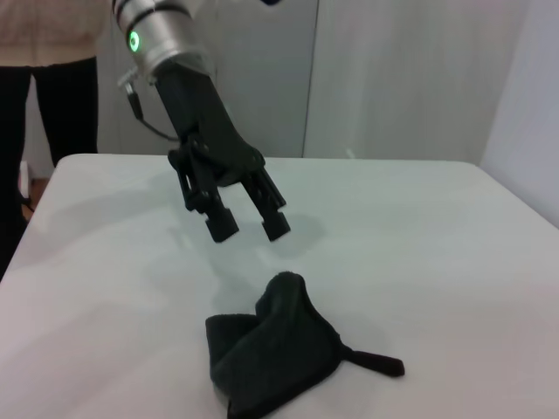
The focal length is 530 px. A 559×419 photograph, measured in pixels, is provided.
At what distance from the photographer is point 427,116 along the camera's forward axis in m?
1.094

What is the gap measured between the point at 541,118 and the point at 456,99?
1.095 ft

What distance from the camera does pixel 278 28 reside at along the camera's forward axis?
1.572 meters

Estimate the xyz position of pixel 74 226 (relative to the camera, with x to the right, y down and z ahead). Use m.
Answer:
(-0.203, 0.015, 0.514)

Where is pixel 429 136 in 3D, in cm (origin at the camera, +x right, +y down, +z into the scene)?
(29.6, -15.3, 109.0)

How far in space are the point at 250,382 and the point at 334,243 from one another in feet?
0.754

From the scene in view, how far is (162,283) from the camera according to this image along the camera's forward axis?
0.452 m

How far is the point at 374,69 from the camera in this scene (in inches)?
51.00

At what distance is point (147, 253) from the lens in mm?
489

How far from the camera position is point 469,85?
96.4cm

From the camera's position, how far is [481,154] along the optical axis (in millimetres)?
810

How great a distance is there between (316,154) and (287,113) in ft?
0.515

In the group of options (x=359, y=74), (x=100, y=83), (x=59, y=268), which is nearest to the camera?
(x=59, y=268)

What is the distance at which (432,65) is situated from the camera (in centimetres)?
107.0

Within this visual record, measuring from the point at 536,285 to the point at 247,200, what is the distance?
31.3 centimetres

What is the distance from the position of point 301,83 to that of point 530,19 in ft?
3.259

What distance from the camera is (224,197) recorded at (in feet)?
1.986

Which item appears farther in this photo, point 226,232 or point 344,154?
point 344,154

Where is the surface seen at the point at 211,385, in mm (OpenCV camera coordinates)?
(-49, 118, 359)

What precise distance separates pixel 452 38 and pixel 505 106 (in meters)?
0.309

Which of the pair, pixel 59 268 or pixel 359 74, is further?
pixel 359 74

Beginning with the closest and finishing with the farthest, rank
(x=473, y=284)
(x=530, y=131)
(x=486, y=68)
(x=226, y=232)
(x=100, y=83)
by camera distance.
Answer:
(x=226, y=232), (x=473, y=284), (x=530, y=131), (x=486, y=68), (x=100, y=83)

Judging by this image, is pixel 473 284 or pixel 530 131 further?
pixel 530 131
